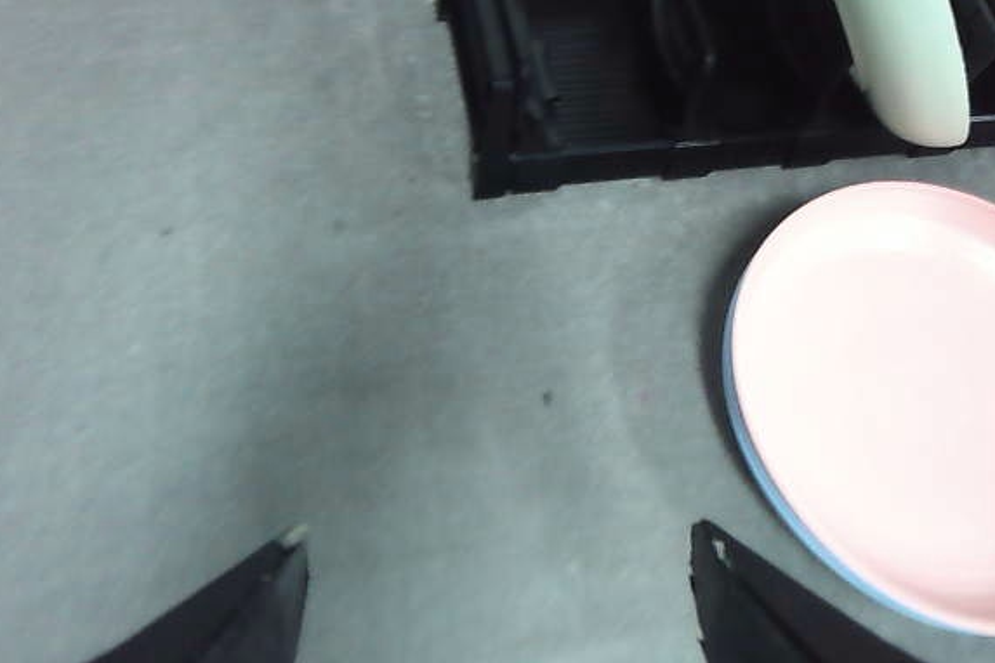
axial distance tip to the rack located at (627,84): 31.4 centimeters
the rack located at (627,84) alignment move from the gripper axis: 6.2 centimeters to the right / 6.2 centimeters up
